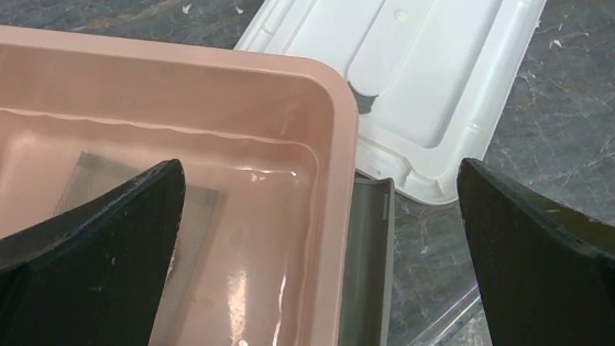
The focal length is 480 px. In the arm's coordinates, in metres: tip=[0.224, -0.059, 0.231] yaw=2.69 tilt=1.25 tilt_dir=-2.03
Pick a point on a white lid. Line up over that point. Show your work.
White lid: pixel (405, 0)
Where the gripper would land: (319, 213)
Gap right in the picture ≈ 0.079 m
Gap up in the picture ≈ 0.213 m
Picture right, in the arm's axes = (cos(yaw), sin(yaw)) = (cos(2.69), sin(2.69)) = (-0.900, 0.436)
Picture up, in the arm's axes = (-sin(yaw), cos(yaw)) = (-0.436, -0.900)
Move = gap right × picture right + gap up × picture up = 0.079 × (-0.900, 0.436) + 0.213 × (-0.436, -0.900) = (-0.164, -0.157) m
Target = tip + move = (0.224, -0.059) + (-0.164, -0.157) = (0.060, -0.216) m
Length of the move = √((-0.164)² + (-0.157)²) = 0.227 m
Lined up before the move (within 0.02 m)? 0.227 ≥ 0.02, so no
